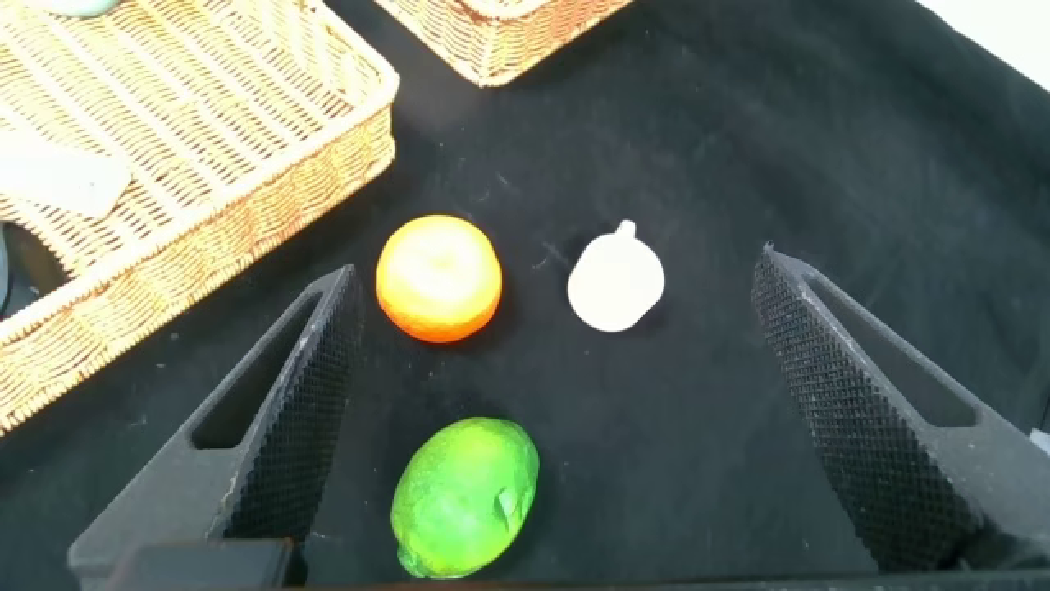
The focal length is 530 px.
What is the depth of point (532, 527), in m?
0.288
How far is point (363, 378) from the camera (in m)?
0.310
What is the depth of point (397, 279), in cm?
29.2
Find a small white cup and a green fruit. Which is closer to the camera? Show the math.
Small white cup: pixel (617, 271), depth ≈ 32.8 cm
Green fruit: pixel (465, 493), depth ≈ 23.8 cm
Comparison: 23.8 < 32.8
Closer: green fruit
